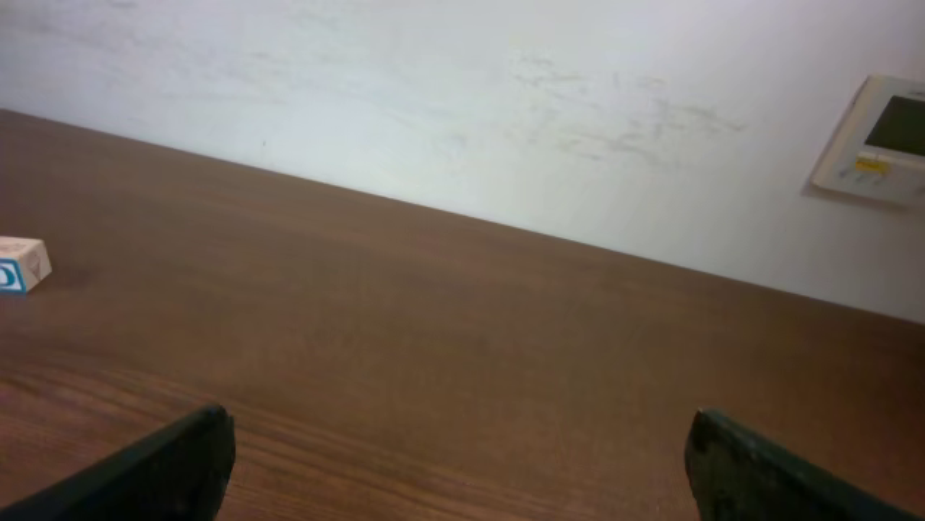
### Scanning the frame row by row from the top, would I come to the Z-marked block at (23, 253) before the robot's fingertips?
yes

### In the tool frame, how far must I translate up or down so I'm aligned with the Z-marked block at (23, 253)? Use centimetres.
down 6.9

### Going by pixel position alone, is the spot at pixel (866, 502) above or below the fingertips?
below

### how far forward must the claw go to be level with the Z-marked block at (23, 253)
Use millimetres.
243

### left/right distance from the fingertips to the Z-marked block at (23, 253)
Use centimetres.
left 32.6

